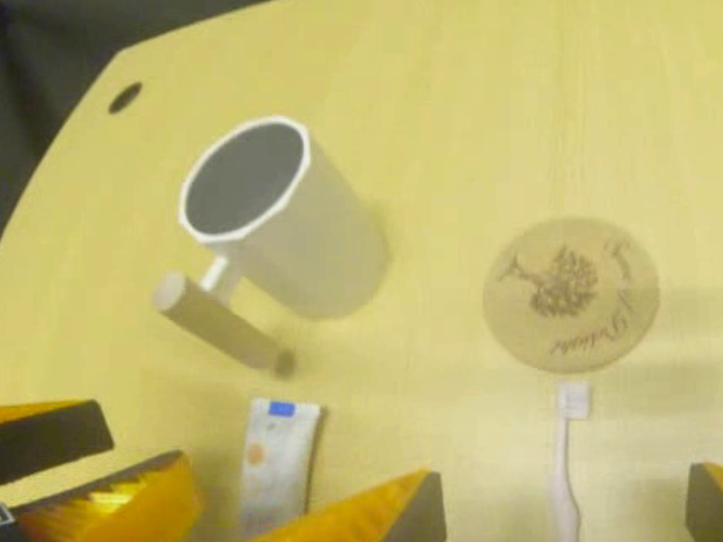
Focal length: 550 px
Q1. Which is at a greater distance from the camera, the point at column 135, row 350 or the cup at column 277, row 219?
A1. That would be the point at column 135, row 350.

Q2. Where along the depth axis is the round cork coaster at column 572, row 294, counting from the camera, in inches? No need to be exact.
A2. Close to 10 inches.

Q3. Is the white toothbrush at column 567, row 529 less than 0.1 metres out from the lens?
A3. No.

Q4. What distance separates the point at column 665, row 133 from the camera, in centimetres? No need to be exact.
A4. Around 28 centimetres.

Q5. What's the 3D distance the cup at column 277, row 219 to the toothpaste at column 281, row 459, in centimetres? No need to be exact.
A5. Close to 14 centimetres.

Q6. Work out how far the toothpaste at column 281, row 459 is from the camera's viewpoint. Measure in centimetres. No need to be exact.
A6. I'd estimate 27 centimetres.

